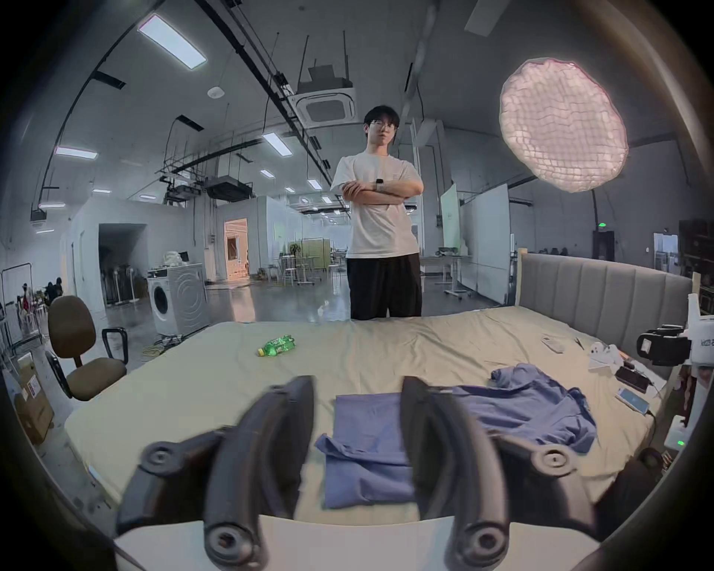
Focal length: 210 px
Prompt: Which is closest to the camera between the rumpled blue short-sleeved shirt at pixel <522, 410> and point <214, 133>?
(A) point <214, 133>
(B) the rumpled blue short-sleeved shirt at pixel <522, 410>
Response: B

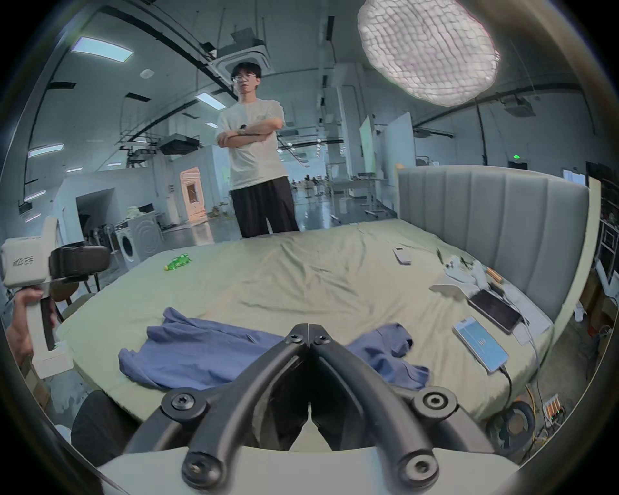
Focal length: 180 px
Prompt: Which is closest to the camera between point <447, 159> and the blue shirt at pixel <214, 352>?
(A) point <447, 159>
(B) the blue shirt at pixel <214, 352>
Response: B

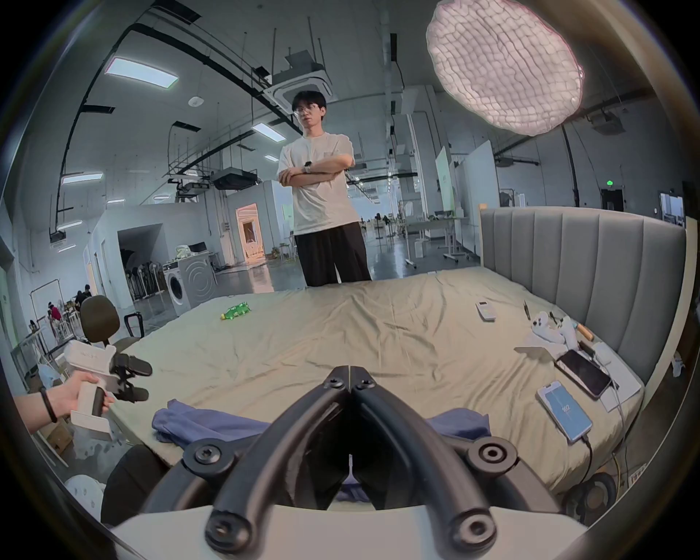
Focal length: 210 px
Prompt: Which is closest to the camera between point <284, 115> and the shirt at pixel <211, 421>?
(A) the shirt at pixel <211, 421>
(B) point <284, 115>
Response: A

